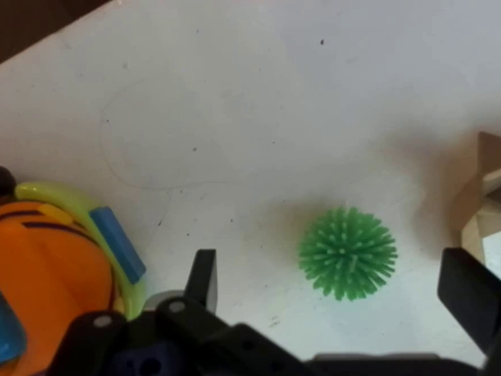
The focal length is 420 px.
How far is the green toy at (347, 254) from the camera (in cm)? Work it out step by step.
True span: about 3.7 cm
Endpoints: (318, 217), (376, 291)
Apparent span = sqrt((376 - 318)^2 + (291 - 217)^2) = 94 px
Distance from the camera = focal length * true span / apparent span = 420 * 3.7 / 94 = 16.5 cm
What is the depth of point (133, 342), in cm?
10.9
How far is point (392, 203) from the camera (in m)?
0.191
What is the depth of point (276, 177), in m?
0.186
